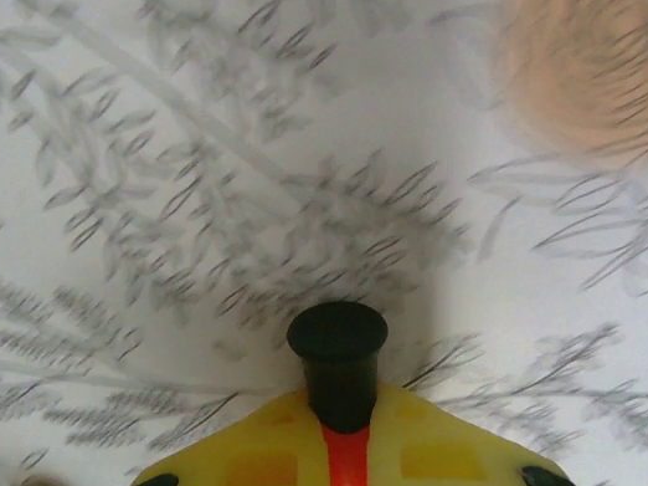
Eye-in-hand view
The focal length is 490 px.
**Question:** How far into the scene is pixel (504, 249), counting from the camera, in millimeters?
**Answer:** 82mm

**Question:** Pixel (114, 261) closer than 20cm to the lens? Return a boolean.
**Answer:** True

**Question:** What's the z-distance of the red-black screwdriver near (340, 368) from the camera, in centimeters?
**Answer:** 7.7cm

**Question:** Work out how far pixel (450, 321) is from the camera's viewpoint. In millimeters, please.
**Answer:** 87mm

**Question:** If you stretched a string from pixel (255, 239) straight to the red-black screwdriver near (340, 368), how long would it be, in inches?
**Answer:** 1.0in

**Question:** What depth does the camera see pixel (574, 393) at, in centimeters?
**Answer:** 9.3cm

